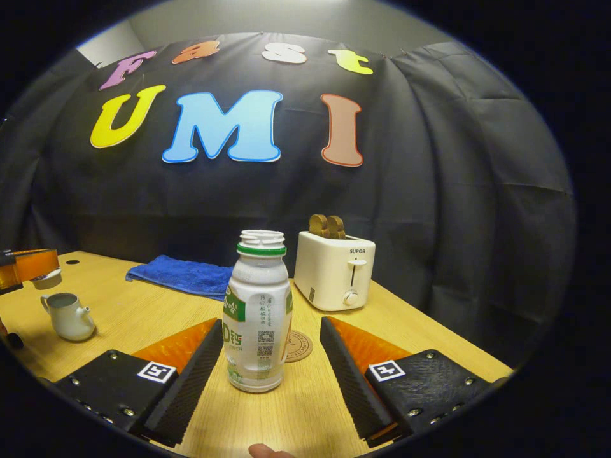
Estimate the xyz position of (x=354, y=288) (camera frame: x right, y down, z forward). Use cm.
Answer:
(9.8, 12.9, 37.2)

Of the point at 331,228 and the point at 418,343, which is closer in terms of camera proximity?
the point at 418,343

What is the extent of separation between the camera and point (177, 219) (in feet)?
1.606

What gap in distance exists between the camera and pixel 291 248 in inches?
22.45

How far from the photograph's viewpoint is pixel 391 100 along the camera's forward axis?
0.631 metres

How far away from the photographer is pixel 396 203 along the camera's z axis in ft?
2.075

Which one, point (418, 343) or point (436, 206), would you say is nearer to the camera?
point (418, 343)

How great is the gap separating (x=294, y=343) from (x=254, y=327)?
166 millimetres

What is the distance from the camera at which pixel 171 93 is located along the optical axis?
1.406 ft

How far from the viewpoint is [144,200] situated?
0.456 metres

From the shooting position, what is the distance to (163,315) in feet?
0.863

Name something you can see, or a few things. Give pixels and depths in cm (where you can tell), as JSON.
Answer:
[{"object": "wooden table", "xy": [437, 343]}, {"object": "folded blue towel", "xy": [174, 277], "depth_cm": 39.5}, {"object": "lid", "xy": [48, 278]}, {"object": "small white teapot", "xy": [69, 315]}, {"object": "white toaster", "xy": [333, 270], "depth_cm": 36.1}, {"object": "white bottle", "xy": [257, 318], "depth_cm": 13.1}]

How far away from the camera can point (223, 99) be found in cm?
47.8

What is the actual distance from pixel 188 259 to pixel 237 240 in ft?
0.548

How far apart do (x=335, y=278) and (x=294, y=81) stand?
0.718 metres

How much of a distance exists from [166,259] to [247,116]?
545mm

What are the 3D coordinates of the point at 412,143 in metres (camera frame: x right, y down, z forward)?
(0.422, -0.362, 0.630)

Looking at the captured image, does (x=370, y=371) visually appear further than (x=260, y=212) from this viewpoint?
No
